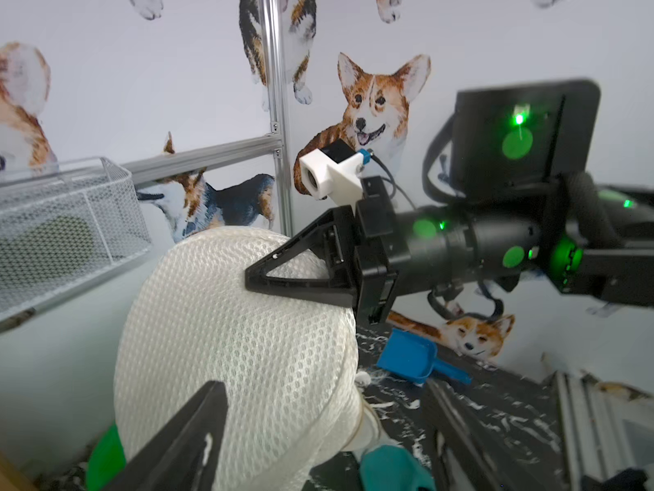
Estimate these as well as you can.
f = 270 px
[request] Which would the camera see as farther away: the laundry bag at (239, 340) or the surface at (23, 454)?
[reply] The surface at (23, 454).
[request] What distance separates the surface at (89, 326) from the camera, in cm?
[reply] About 47.6 centimetres.
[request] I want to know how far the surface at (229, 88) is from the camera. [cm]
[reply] About 60.1 centimetres.
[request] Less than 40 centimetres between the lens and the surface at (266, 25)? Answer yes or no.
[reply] No.
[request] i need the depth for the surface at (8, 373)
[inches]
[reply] About 15.6 inches.
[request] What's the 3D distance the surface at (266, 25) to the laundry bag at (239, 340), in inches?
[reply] About 27.8 inches.
